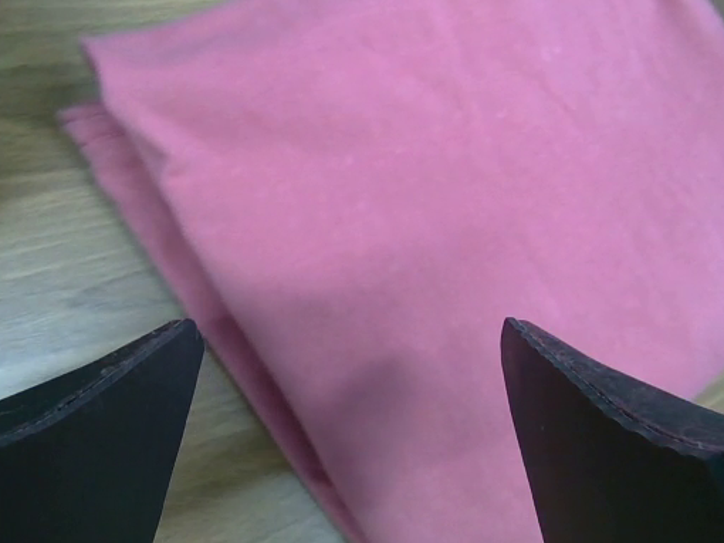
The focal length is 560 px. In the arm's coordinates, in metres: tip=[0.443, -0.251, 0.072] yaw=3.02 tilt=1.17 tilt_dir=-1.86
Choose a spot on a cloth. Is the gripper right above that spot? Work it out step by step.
Cloth: pixel (470, 125)
Going straight down, the gripper lands at: (319, 342)
Offset right in the picture ≈ 0.055 m
Offset up in the picture ≈ 0.083 m
Picture right, in the arm's axes = (cos(yaw), sin(yaw)) = (cos(3.02), sin(3.02)) = (-0.993, 0.121)
Picture up, in the arm's axes = (-sin(yaw), cos(yaw)) = (-0.121, -0.993)
Move = offset right × picture right + offset up × picture up = 0.055 × (-0.993, 0.121) + 0.083 × (-0.121, -0.993) = (-0.065, -0.076) m
Goal = tip + move = (0.443, -0.251) + (-0.065, -0.076) = (0.378, -0.327) m
Distance to move = √((-0.065)² + (-0.076)²) = 0.100 m
Lined up (within 0.02 m)? 0.100 ≥ 0.02, so no
